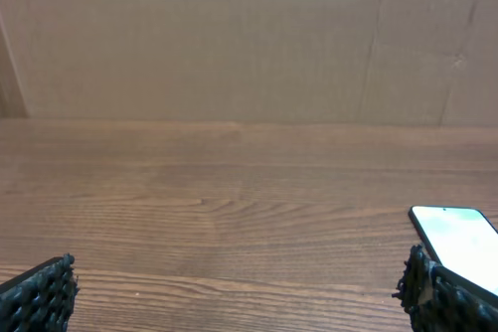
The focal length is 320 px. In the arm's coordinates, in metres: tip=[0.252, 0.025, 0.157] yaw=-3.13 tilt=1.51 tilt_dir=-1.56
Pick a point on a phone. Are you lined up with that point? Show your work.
Phone: at (465, 245)
Where the gripper would land, going straight down: below the picture
Gap right in the picture: about 0.235 m
Gap up in the picture: about 0.169 m
Picture right, in the arm's axes = (cos(yaw), sin(yaw)) = (cos(-3.13), sin(-3.13)) = (-1.000, -0.012)
Picture up, in the arm's axes = (-sin(yaw), cos(yaw)) = (0.012, -1.000)
Move = gap right * picture right + gap up * picture up = 0.235 * (-1.000, -0.012) + 0.169 * (0.012, -1.000) = (-0.233, -0.172) m
Target = tip + move = (0.252, 0.025) + (-0.233, -0.172) = (0.019, -0.147) m
Distance to move = sqrt((-0.233)^2 + (-0.172)^2) = 0.290 m
Lined up (within 0.02 m)? 0.290 >= 0.02, so no
